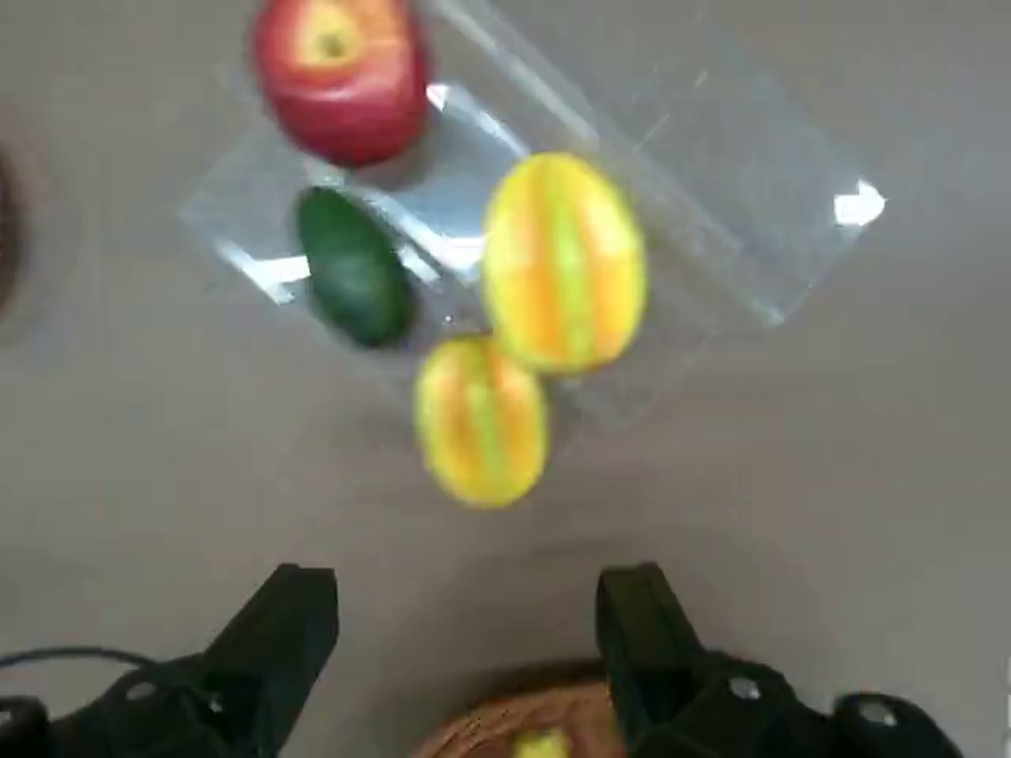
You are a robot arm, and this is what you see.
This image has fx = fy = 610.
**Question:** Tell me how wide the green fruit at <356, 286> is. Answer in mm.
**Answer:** 50 mm

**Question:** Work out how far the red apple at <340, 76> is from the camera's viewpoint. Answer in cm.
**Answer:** 24.5 cm

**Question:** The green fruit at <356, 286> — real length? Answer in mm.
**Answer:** 94 mm

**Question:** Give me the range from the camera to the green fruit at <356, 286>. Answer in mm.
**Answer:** 330 mm

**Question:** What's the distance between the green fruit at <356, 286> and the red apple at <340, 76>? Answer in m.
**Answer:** 0.112 m

